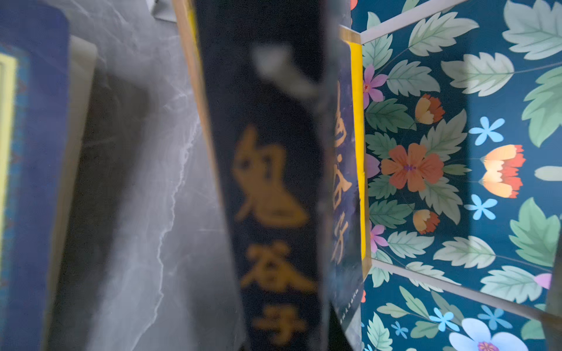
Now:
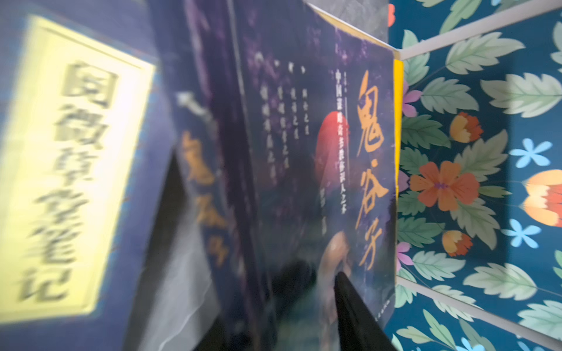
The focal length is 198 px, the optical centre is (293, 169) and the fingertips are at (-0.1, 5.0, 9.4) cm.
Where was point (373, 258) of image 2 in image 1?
[341, 252]
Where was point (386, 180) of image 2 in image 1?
[349, 174]
